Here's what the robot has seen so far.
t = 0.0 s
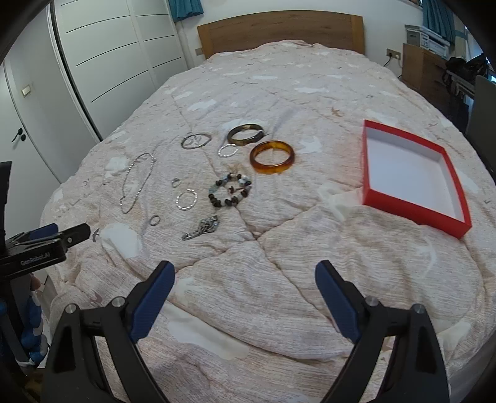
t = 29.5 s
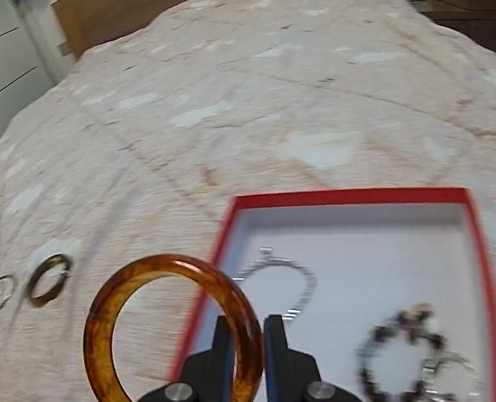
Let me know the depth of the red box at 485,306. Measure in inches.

approx. 7.1in

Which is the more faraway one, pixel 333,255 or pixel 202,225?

pixel 202,225

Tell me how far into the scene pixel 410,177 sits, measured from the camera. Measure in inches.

approx. 12.4in

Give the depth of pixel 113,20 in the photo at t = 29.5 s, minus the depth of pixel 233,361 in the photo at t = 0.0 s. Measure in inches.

56.7in

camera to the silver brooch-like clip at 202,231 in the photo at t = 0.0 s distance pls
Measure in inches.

approx. 10.2in

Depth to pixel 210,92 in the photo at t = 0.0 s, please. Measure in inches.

approx. 25.2in

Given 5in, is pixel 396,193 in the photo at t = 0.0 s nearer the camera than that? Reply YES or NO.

NO

